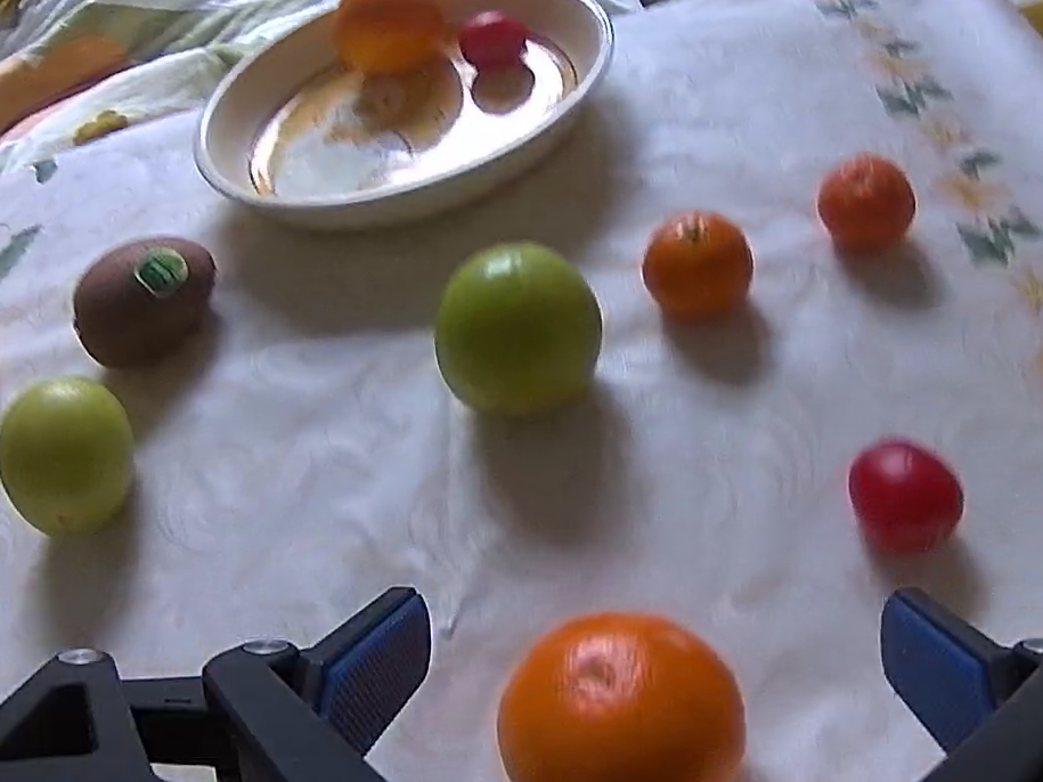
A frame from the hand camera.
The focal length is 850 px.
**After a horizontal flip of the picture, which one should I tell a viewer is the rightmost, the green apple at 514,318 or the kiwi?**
the kiwi

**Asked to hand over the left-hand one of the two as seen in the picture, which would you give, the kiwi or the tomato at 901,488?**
the kiwi

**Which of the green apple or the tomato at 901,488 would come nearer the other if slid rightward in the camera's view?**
the green apple

